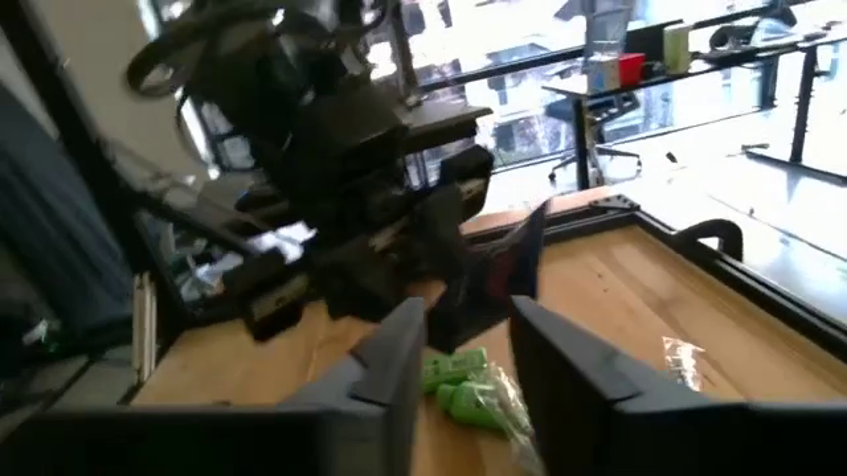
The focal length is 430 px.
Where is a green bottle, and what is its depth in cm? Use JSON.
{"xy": [459, 398], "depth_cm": 38.6}
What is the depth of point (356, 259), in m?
0.224
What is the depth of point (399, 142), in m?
0.238
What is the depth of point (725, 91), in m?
3.404
